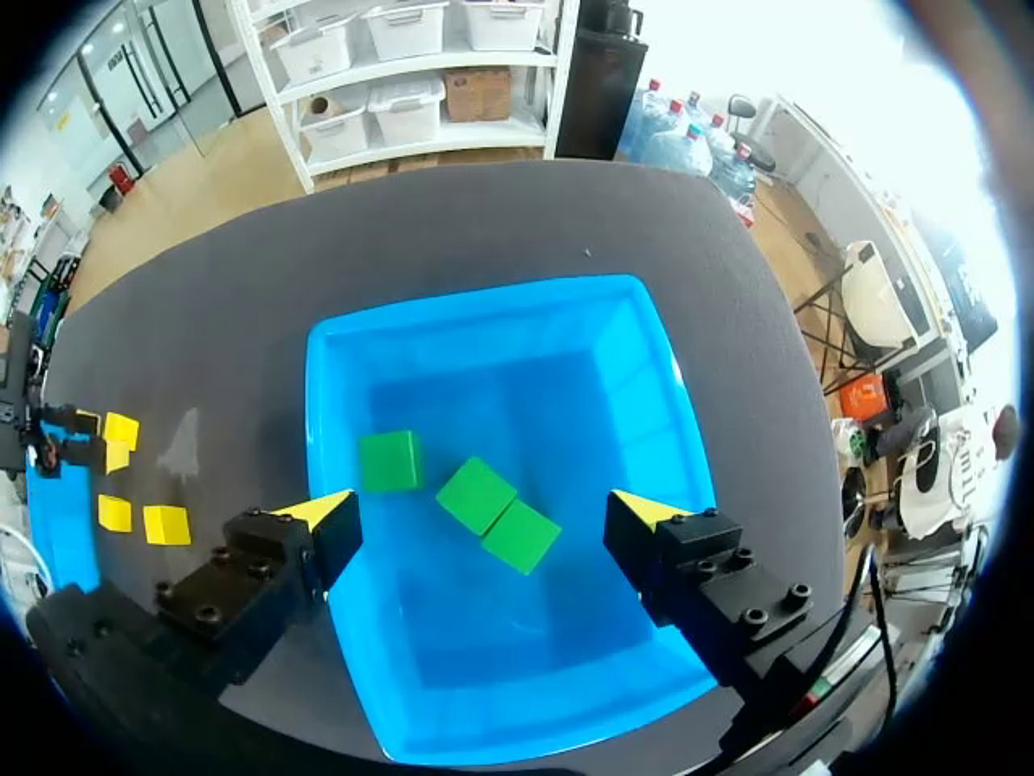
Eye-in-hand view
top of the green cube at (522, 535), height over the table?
1.5 inches
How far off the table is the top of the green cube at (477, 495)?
1.5 inches
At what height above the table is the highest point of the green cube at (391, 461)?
1.0 inches
